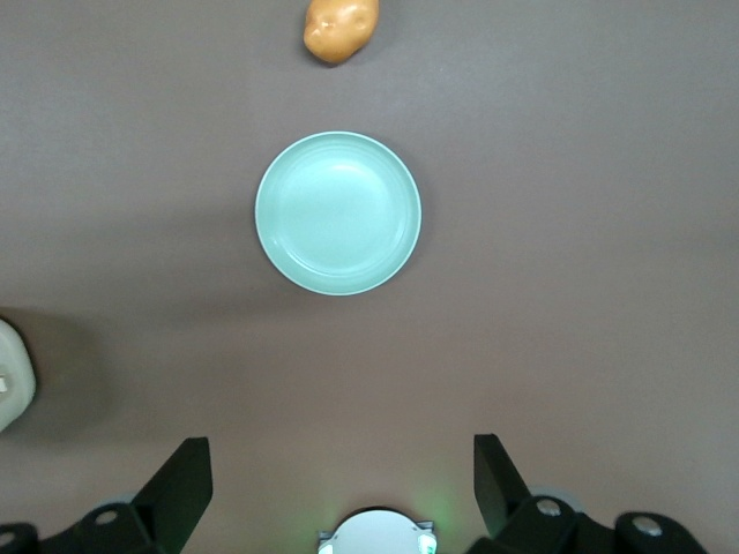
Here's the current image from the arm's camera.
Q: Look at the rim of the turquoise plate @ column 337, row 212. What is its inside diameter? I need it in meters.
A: 0.183 metres
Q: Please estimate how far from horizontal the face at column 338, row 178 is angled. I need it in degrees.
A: 0°
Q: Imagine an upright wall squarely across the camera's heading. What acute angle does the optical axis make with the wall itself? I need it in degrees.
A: 17°
